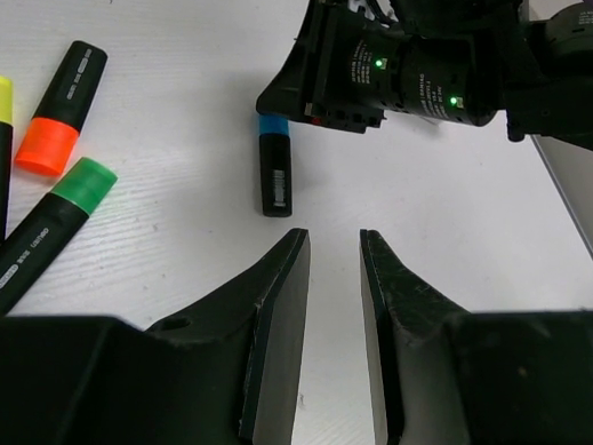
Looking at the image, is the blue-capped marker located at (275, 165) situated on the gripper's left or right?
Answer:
left
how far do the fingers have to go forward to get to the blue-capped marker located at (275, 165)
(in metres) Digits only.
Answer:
0.164
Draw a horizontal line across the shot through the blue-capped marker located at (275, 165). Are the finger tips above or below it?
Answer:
below
